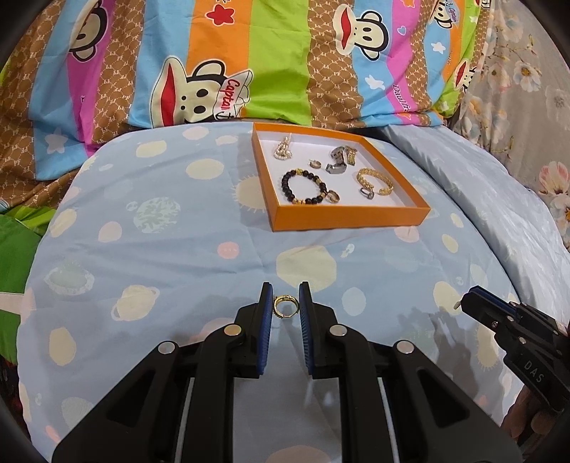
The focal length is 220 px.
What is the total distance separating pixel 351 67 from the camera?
44.6 cm

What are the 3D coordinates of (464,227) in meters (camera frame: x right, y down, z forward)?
(0.317, -0.007, 0.290)

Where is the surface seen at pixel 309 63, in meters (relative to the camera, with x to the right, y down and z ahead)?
(0.060, -0.406, 0.413)

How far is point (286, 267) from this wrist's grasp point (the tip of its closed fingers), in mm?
53

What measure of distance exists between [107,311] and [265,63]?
0.500 meters

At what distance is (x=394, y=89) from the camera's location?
20.17 inches

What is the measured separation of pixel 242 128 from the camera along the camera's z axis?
0.354 meters

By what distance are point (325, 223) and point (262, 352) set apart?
156 millimetres

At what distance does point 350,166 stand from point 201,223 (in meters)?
0.248

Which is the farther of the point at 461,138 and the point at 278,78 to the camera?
the point at 461,138

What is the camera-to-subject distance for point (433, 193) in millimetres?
342

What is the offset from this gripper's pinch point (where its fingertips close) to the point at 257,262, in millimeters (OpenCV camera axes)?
(-23, -8, 52)

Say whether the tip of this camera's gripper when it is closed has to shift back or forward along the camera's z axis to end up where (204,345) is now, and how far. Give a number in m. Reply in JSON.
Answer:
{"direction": "back", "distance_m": 0.062}

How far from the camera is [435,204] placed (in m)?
0.315

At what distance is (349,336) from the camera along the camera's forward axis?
2.89 inches

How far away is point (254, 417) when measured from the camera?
10.0cm

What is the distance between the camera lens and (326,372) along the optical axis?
2.61 inches

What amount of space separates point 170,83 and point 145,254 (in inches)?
13.92

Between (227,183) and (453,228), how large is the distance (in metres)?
0.344

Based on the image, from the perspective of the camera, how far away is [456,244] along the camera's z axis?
0.252m

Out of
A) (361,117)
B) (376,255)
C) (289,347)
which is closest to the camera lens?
(289,347)

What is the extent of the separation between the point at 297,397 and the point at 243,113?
461mm

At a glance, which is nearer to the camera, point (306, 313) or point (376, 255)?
point (306, 313)

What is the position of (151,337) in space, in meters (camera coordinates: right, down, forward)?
(-0.095, 0.075, 0.122)

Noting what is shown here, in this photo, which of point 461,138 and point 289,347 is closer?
point 289,347

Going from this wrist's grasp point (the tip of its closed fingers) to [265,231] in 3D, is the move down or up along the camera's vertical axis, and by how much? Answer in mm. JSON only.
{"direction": "up", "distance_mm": 34}

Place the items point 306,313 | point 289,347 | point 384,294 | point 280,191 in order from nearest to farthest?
point 306,313 < point 289,347 < point 384,294 < point 280,191
